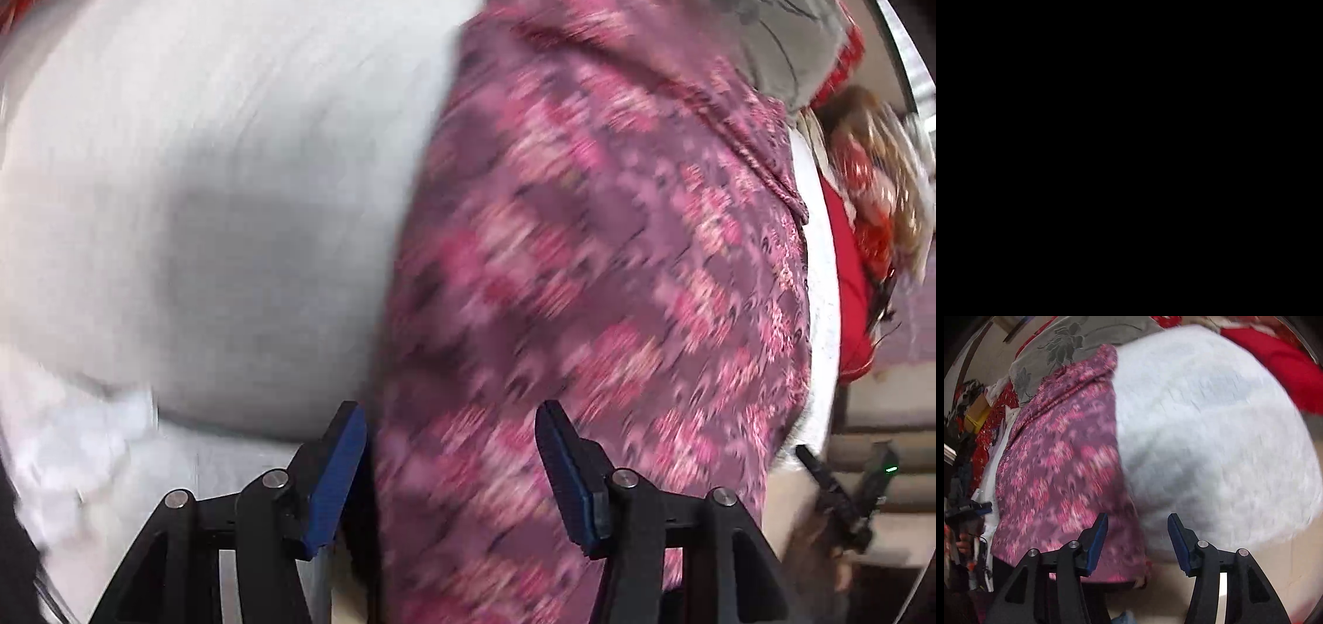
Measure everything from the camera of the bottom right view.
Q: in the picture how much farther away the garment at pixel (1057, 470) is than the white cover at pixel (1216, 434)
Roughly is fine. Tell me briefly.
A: Depth difference is 76 mm.
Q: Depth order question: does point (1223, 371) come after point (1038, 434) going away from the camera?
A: No.
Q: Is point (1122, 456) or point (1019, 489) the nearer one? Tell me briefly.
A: The closer one is point (1122, 456).
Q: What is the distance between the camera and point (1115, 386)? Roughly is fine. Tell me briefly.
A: 213 mm.
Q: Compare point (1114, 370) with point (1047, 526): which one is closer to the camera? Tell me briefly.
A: Going with point (1047, 526).
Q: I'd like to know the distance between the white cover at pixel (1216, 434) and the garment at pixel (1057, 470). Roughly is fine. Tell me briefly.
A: Just about 213 mm.
